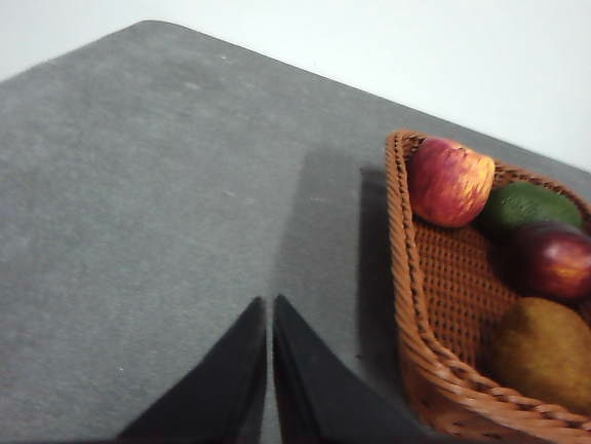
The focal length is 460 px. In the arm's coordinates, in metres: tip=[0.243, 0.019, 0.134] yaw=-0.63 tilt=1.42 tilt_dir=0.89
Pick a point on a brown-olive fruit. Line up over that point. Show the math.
Brown-olive fruit: pixel (540, 353)
Where the gripper would land: below the picture
Gap right in the picture ≈ 0.170 m
Gap up in the picture ≈ 0.084 m
Picture right, in the arm's axes = (cos(yaw), sin(yaw)) = (cos(-0.63), sin(-0.63)) = (0.808, -0.589)
Picture up, in the arm's axes = (-sin(yaw), cos(yaw)) = (0.589, 0.808)
Move = gap right · picture right + gap up · picture up = 0.170 · (0.808, -0.589) + 0.084 · (0.589, 0.808) = (0.187, -0.032) m
Target = tip + move = (0.243, 0.019) + (0.187, -0.032) = (0.430, -0.013) m
Length of the move = √(0.187² + (-0.032)²) = 0.190 m
Lined up before moving (within 0.02 m)? 0.190 ≥ 0.02, so no
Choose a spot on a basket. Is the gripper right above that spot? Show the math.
Basket: pixel (417, 341)
Where the gripper would land: below the picture
Gap right in the picture ≈ 0.085 m
Gap up in the picture ≈ 0.060 m
Picture right, in the arm's axes = (cos(yaw), sin(yaw)) = (cos(-0.63), sin(-0.63)) = (0.808, -0.589)
Picture up, in the arm's axes = (-sin(yaw), cos(yaw)) = (0.589, 0.808)
Move = gap right · picture right + gap up · picture up = 0.085 · (0.808, -0.589) + 0.060 · (0.589, 0.808) = (0.104, -0.002) m
Target = tip + move = (0.243, 0.019) + (0.104, -0.002) = (0.347, 0.017) m
Length of the move = √(0.104² + (-0.002)²) = 0.104 m
Lined up (within 0.02 m)? 0.104 ≥ 0.02, so no
